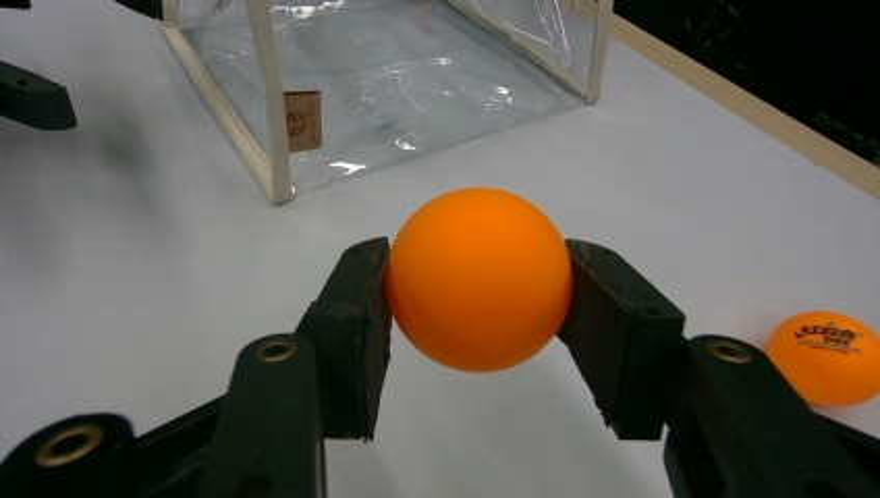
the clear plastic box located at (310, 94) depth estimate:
20.8cm
